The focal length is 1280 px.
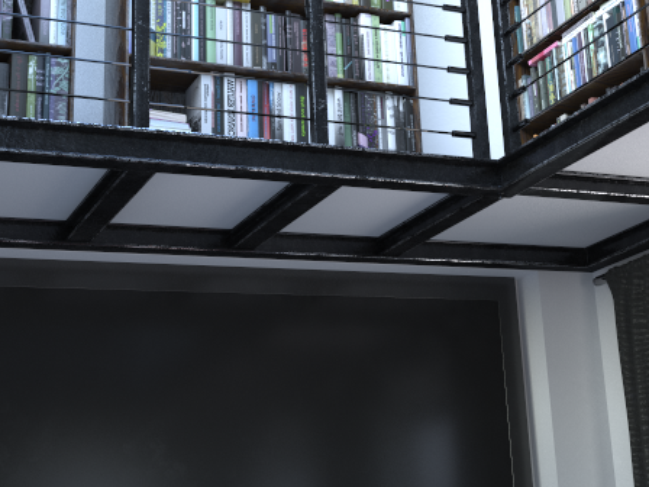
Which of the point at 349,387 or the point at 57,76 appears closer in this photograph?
the point at 57,76

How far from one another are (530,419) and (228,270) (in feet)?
4.26

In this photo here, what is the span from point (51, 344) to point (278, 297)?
0.78 m

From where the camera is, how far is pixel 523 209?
4306 mm

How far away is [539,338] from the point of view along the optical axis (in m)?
4.86

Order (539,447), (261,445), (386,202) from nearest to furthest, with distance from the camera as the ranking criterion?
(386,202) → (261,445) → (539,447)

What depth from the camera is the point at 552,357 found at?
482cm

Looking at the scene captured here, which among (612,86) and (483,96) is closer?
(483,96)

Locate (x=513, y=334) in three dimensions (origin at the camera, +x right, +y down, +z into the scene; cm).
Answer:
(72, 35, 491)

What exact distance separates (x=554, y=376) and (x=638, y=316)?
447mm

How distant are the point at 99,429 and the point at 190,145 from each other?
3.94 ft

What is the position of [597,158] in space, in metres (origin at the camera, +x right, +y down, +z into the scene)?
(0.82, -0.25, 3.78)

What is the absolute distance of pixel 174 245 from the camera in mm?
4317

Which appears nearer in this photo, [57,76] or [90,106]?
[57,76]

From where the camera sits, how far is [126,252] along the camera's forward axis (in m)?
4.30

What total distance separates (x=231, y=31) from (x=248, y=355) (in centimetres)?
110

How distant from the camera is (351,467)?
454cm

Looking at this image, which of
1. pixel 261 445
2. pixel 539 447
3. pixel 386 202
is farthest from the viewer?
pixel 539 447

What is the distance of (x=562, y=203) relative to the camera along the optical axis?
426 cm

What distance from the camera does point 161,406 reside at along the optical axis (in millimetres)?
4352

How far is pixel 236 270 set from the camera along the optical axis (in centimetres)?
456

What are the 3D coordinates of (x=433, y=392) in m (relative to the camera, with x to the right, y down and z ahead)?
(0.40, 0.54, 4.73)

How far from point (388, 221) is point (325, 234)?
0.83ft
